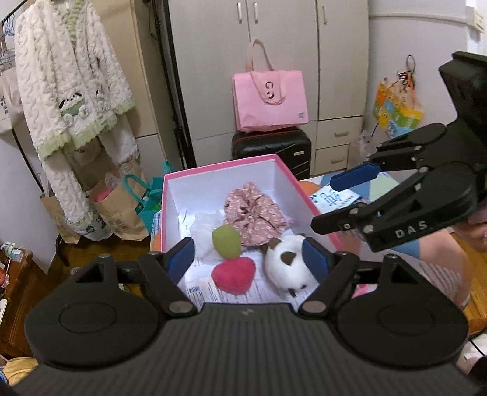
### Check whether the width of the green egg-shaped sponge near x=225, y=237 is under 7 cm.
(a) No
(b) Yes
(b)

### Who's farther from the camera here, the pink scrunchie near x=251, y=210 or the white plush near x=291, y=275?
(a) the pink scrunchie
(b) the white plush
(a)

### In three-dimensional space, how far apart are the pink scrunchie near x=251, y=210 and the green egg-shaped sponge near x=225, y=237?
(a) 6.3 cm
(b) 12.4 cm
(a)

